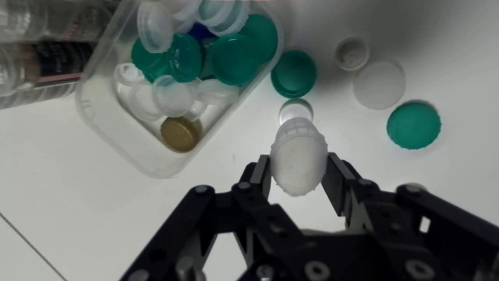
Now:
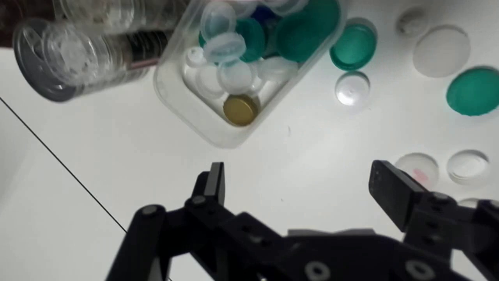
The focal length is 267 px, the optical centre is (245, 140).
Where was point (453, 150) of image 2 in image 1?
[396, 182]
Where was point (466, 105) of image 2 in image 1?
[405, 139]
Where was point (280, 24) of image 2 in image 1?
[216, 45]
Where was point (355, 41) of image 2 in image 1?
[296, 69]
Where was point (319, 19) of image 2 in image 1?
[257, 42]
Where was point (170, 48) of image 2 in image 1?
[97, 62]
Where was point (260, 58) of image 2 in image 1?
[197, 79]
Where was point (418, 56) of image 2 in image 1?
[358, 87]
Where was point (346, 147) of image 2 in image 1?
hidden
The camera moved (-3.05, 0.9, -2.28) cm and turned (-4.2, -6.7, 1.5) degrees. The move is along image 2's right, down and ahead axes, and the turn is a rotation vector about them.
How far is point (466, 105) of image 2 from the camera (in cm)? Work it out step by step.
Same point in image 1: (405, 139)
Lens distortion: small
With the camera's turn undone = (405, 139) rotated by (4.2, 6.7, -1.5) degrees = (451, 113)
Shift in x = 451 - 466 = -15 px
Pixels from centre = 451 - 245 = 206 px
Depth = (focal length × move right - pixels from centre × move ahead) / shift = (267 × (-3.05) - 206 × (-2.28)) / (-15) = (-814.35 - (-469.68)) / (-15) = -344.67 / (-15) = 23.0 cm
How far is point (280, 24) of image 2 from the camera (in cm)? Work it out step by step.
Same point in image 1: (216, 45)
Lens distortion: small
With the camera's turn undone = (216, 45) rotated by (4.2, 6.7, -1.5) degrees = (244, 23)
Shift in x = 244 - 280 = -36 px
Pixels from centre = 244 - 245 = -1 px
Depth = (focal length × move right - pixels from centre × move ahead) / shift = (267 × (-3.05) - (-1) × (-2.28)) / (-36) = (-814.35 - 2.28) / (-36) = -816.63 / (-36) = 22.7 cm
